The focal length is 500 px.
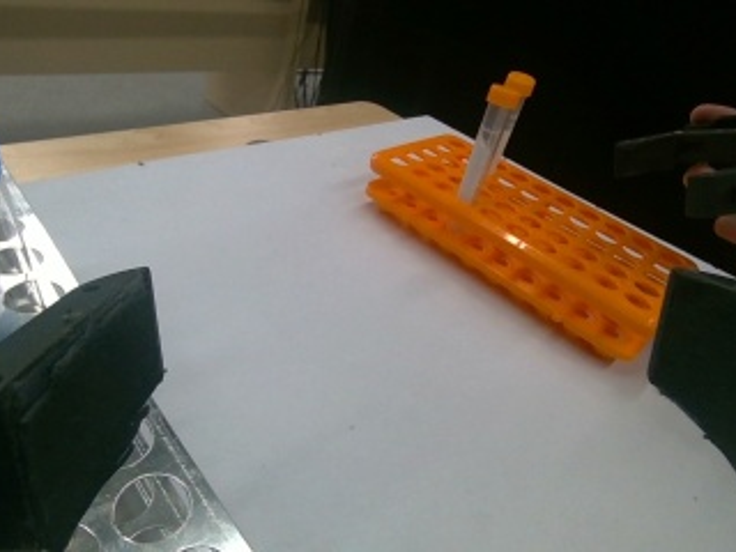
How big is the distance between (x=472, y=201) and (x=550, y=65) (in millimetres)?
927

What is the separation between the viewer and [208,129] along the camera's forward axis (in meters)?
0.529

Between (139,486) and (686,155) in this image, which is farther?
(686,155)

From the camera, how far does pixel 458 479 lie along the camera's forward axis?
24.6 cm

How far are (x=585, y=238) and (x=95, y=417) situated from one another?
0.371 m

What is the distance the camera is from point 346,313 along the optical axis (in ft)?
1.051

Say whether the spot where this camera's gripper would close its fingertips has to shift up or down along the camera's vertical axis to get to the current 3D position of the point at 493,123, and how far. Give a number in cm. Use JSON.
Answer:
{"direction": "up", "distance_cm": 10.8}

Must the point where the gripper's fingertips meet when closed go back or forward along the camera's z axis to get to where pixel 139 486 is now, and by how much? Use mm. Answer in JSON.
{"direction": "forward", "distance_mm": 22}

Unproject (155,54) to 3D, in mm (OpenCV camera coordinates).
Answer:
(-657, -685, 1511)

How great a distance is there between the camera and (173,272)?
31.0 centimetres

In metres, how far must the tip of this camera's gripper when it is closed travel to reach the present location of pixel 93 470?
0.067

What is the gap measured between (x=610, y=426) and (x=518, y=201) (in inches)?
7.27

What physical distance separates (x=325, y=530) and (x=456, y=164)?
1.043ft

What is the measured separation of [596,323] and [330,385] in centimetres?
18.7

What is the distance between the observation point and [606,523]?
247mm

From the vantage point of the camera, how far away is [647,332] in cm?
30.8

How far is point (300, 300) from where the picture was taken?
1.050 feet

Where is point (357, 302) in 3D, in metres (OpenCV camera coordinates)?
(-0.007, 0.017, 0.332)

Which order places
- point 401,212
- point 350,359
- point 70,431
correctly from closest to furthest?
point 70,431, point 350,359, point 401,212

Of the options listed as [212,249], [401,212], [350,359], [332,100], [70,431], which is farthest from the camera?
[332,100]

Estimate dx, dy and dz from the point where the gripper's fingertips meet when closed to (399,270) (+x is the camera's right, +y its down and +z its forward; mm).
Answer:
(17, -6, 261)

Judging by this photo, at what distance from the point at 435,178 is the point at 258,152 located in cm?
17.5

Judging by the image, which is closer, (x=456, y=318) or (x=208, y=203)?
(x=456, y=318)

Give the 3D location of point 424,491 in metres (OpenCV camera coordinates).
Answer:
(0.026, 0.101, 0.235)

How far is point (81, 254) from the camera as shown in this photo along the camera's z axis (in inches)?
11.89

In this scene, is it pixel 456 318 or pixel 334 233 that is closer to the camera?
pixel 456 318

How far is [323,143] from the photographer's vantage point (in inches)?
20.33
